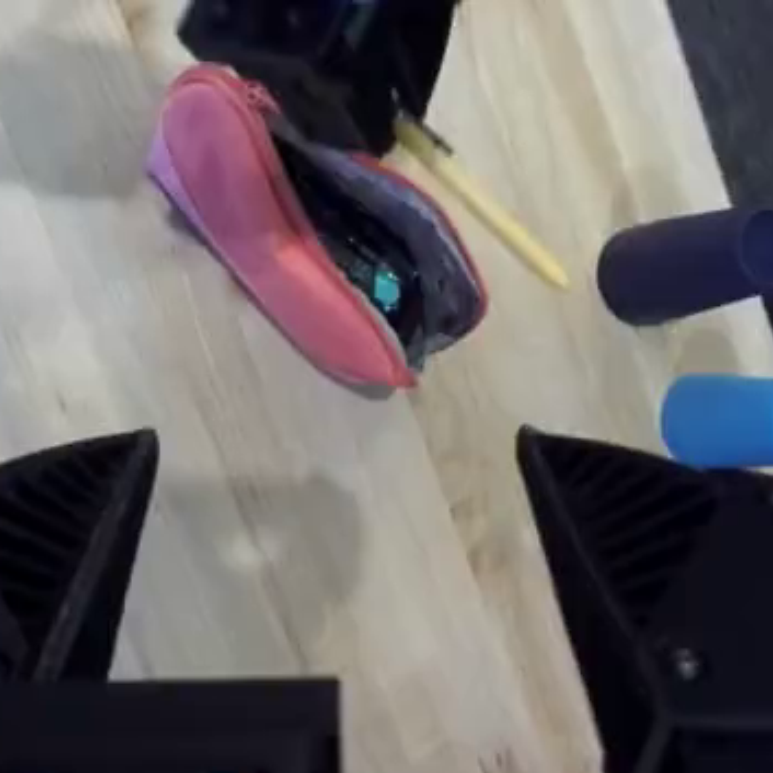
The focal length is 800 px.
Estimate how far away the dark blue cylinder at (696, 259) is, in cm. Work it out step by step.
Real size: about 6.1 cm
Opposite edges: (686, 218), (709, 307)
Apparent size = sqrt((709 - 686)^2 + (307 - 218)^2) = 92 px
Depth = focal length * real size / apparent size = 800 * 6.1 / 92 = 53.0 cm
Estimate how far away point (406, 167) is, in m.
0.555
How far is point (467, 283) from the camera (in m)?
0.472
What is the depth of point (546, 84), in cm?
59.0
